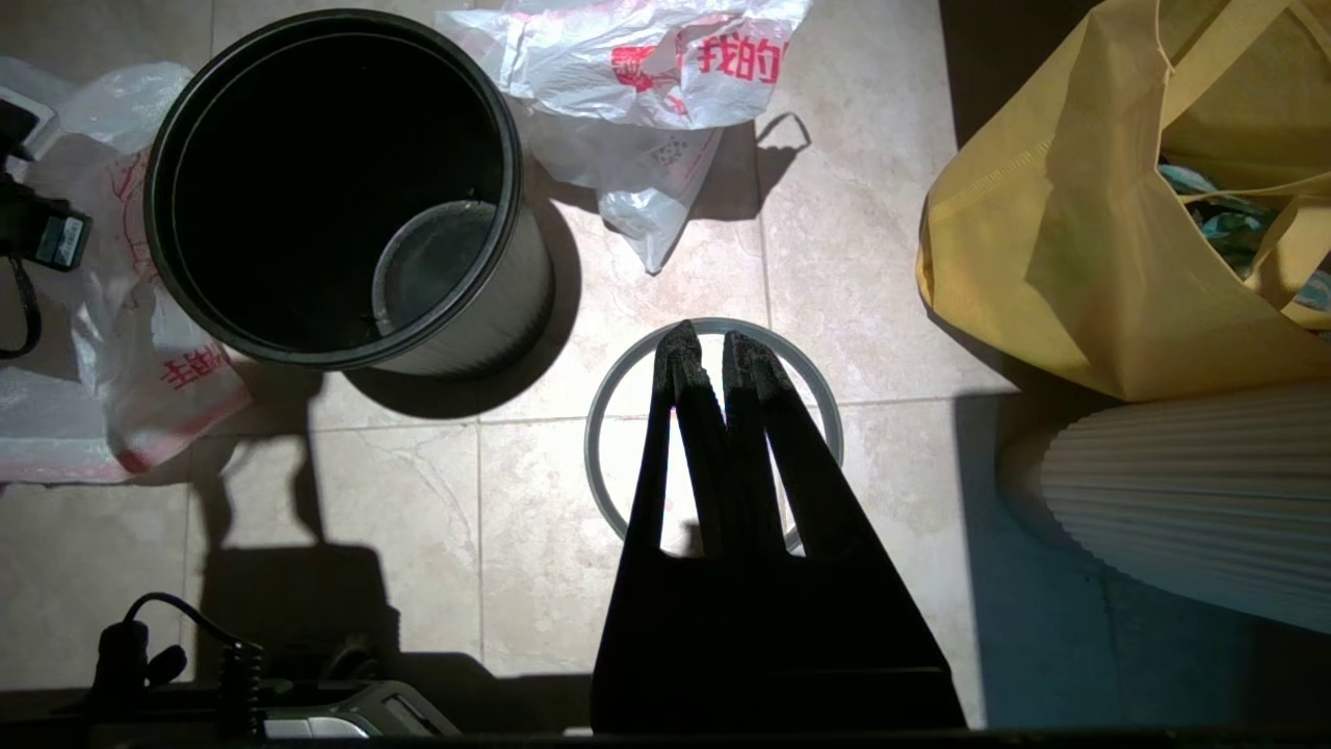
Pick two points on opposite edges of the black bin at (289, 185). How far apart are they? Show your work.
Actual span ≈ 24.3 cm
Endpoints: (148, 178), (522, 199)
Span in pixels = sqrt((522 - 148)^2 + (199 - 178)^2) = 375 px
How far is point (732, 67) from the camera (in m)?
0.419
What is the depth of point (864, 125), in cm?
68.8
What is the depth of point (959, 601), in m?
0.613
